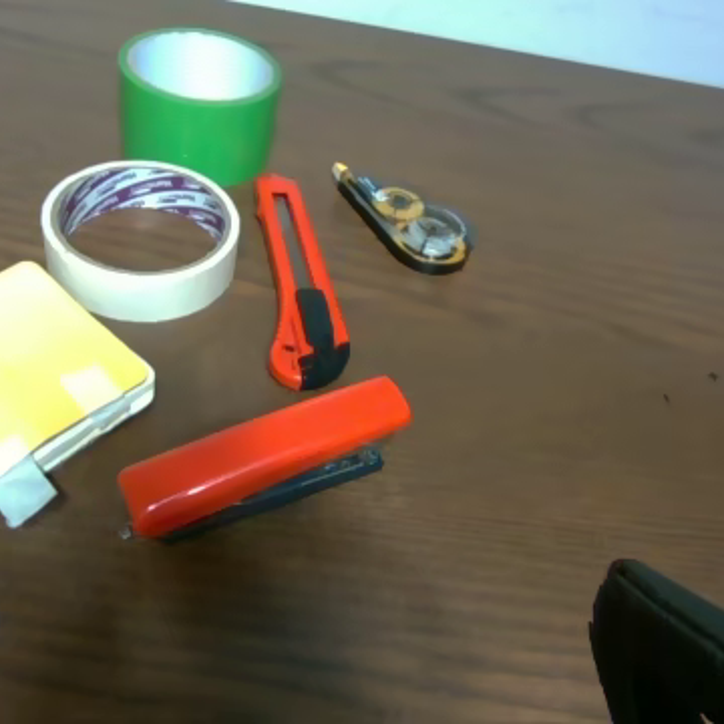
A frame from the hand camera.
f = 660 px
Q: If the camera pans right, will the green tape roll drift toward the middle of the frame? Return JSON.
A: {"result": "no"}
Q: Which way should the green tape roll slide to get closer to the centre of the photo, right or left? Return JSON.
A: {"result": "right"}
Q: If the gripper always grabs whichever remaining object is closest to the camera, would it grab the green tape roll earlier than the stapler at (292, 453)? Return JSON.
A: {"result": "no"}
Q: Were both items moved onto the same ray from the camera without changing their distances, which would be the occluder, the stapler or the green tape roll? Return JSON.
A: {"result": "the stapler"}
